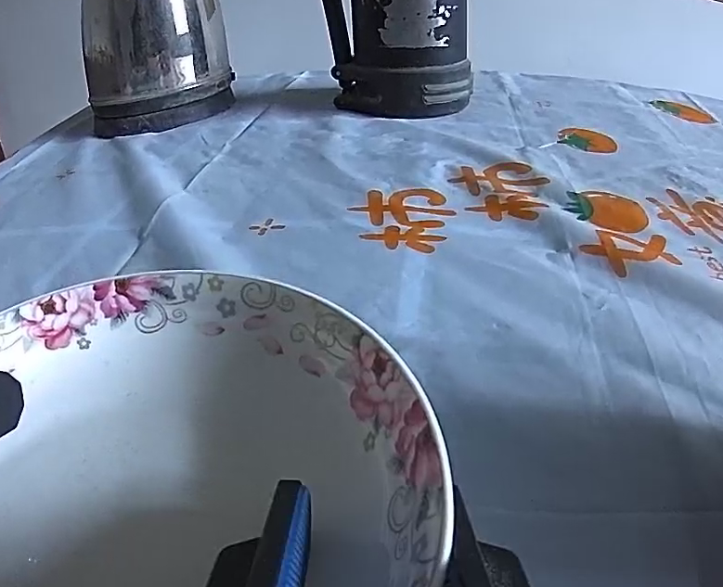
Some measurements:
What's the camera depth reading for pixel (455, 252) in cm? Approximately 29.4 centimeters.
Work out how far pixel (669, 400) is from the camera's viewpoint. (in cm) Approximately 19.8 centimeters.
Give me the range from the camera to pixel (364, 466). (in cm) Approximately 13.1 centimeters.
Looking at this photo, what's the depth of pixel (456, 226) in cm? Approximately 31.7 centimeters.
Length of the straight line joining pixel (364, 466) and pixel (65, 428) in cm? Approximately 9.9 centimeters.
For this image, determine the depth of pixel (587, 312). (in cm) Approximately 24.7 centimeters.
Now find how far pixel (455, 252) is from pixel (456, 226). (in cm) Approximately 2.9 centimeters.
what depth is pixel (692, 409) at
(in cm) Approximately 19.4 centimeters.
